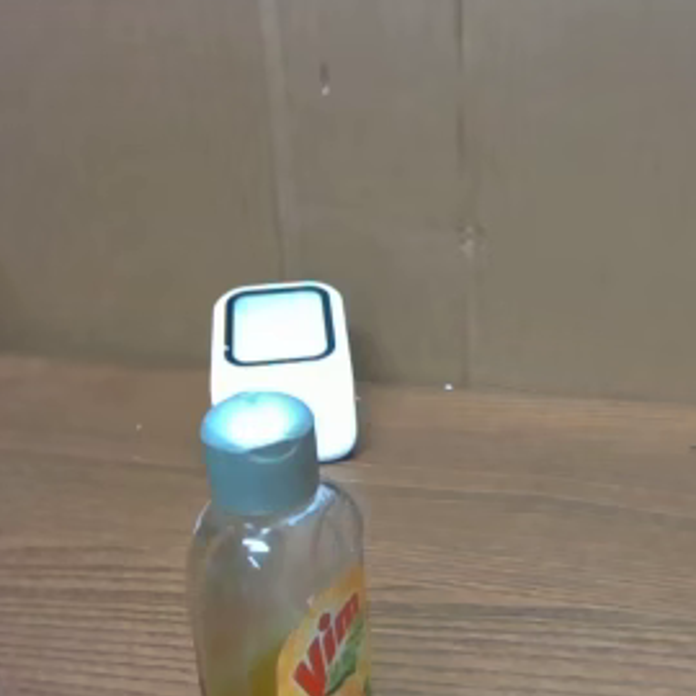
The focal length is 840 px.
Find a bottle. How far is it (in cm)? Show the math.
Location: (279, 599)
Opposite edges: (197, 648), (364, 632)
Size in pixels = √((364 - 197)² + (648 - 632)²) = 168 px
Actual size ≈ 4.9 cm
Distance = focal length × actual size / size in pixels = 840 × 4.9 / 168 = 24.5 cm
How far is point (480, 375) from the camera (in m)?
0.651
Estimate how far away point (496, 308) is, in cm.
62.5
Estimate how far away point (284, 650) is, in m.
0.239
